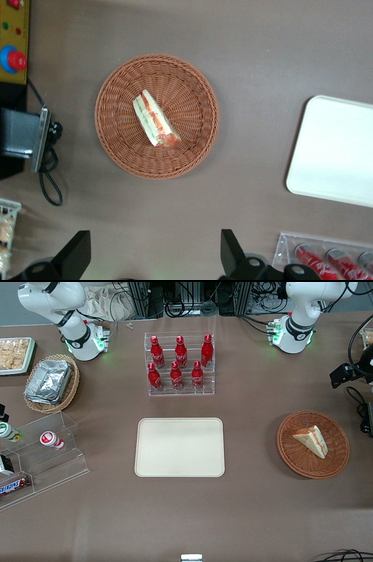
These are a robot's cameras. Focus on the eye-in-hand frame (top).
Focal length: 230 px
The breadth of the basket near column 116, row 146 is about 29.2 cm.
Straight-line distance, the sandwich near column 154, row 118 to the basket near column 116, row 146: 14.6 cm.
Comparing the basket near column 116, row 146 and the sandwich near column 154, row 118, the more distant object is the basket.
